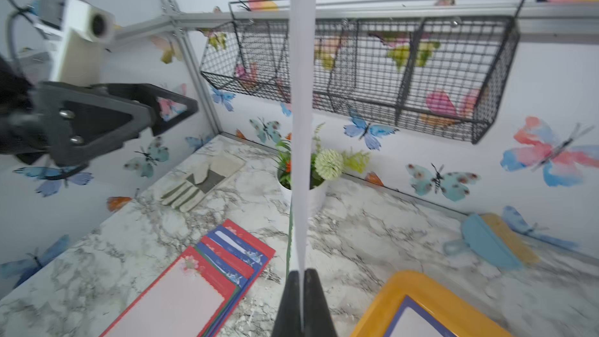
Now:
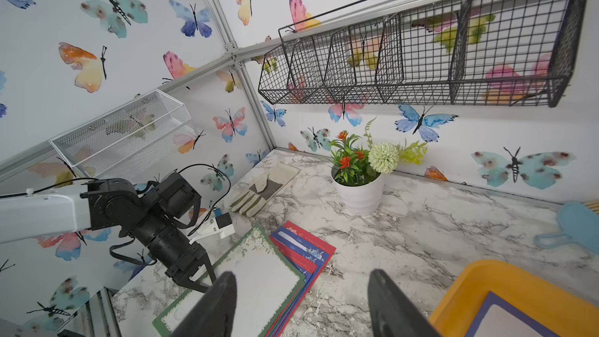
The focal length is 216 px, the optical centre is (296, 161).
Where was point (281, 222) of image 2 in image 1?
[220, 220]
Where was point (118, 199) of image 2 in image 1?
moved
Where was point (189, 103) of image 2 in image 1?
[110, 70]
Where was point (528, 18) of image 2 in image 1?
[466, 54]
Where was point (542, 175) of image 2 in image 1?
[456, 190]
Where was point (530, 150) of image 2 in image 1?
[450, 168]
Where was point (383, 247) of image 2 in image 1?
[321, 250]
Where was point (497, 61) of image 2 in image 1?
[437, 88]
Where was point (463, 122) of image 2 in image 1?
[403, 136]
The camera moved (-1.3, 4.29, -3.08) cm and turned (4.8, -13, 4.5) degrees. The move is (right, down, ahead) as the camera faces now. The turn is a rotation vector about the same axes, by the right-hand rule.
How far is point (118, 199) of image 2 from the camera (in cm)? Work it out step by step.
Same point in image 1: it moved, so can't triangulate
Estimated depth ≈ 33.3 cm
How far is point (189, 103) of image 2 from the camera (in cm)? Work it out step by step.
Same point in image 1: (110, 70)
Lens distortion: small, but non-square pixels can throw off triangulation
Estimated depth ≈ 75.3 cm
